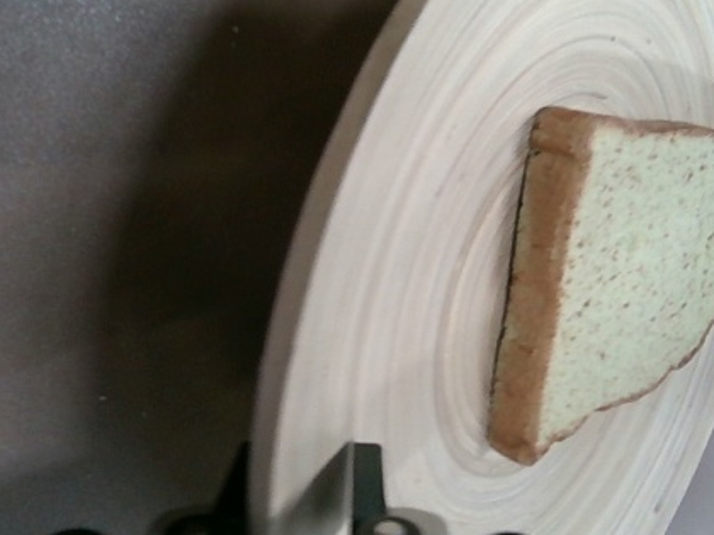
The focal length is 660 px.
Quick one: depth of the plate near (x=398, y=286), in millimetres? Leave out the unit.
149
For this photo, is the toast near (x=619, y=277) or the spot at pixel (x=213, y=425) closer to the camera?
spot at pixel (x=213, y=425)
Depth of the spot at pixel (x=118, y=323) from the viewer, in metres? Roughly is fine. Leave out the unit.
0.14
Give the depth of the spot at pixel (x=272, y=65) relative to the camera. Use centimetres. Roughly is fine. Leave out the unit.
15
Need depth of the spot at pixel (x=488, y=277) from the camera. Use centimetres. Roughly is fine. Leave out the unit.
19
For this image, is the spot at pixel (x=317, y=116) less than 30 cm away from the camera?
yes
